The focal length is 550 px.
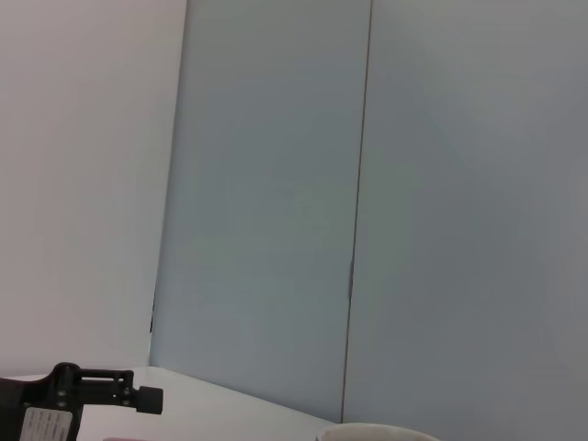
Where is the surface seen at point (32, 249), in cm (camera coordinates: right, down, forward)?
(-37.6, 3.9, 79.0)

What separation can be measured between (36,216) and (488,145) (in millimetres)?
613

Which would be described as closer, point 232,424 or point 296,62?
point 232,424

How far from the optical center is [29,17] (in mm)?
784

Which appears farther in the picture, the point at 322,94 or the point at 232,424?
the point at 322,94

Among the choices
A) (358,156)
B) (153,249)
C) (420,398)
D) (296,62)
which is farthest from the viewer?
(153,249)

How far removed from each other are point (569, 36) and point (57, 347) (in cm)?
77.9

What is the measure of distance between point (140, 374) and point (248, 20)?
0.593 m

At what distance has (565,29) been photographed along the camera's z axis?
23.78 inches

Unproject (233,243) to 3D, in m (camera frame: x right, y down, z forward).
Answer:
(-0.103, 0.033, 0.863)

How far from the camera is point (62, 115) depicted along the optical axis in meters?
0.824

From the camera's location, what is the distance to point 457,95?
0.670 metres

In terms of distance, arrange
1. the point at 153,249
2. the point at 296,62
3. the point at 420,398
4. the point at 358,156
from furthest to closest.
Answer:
the point at 153,249 > the point at 296,62 > the point at 358,156 > the point at 420,398

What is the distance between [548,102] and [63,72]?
2.162 feet

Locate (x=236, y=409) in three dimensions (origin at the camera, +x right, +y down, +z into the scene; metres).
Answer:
(-0.082, 0.242, 0.721)

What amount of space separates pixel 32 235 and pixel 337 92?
474 millimetres

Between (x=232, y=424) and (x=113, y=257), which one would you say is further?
(x=113, y=257)

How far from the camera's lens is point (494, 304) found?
1.981ft

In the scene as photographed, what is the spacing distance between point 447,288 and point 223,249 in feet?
1.230

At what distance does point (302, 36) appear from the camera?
84.1cm

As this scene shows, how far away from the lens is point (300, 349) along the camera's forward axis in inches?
29.76

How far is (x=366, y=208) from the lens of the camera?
72.4cm

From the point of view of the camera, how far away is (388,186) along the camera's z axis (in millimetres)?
709
